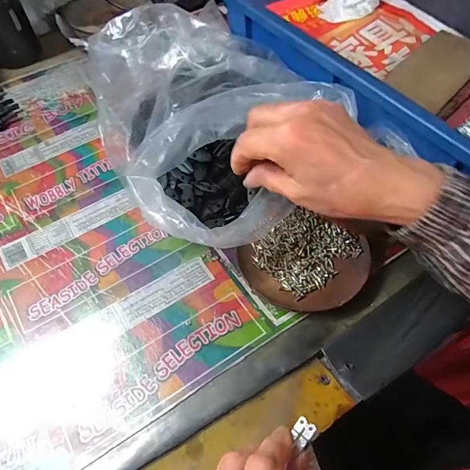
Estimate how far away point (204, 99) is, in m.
0.34
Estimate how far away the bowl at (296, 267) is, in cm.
32.8
